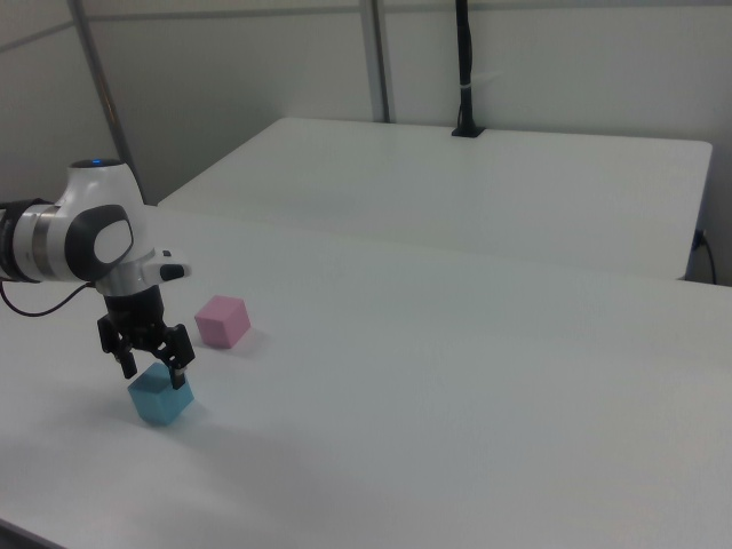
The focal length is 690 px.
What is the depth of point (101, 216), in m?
0.844
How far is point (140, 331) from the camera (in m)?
1.005
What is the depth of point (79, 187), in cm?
86.1
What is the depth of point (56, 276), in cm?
84.3
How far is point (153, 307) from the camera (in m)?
0.984
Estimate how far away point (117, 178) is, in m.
0.890
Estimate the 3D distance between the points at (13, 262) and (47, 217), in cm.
7.1
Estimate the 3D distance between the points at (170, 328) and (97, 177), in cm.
24.0
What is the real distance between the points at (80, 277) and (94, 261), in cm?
2.7
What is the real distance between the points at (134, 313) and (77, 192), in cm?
19.5
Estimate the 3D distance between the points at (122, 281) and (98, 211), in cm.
12.3
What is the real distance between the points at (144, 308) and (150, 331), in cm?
4.2
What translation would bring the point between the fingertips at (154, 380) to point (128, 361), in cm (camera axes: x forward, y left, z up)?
0.5, 4.2, 2.7
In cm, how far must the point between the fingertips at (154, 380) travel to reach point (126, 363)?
5.1
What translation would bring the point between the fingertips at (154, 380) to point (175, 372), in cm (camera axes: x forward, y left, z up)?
-3.9, -4.2, 1.8
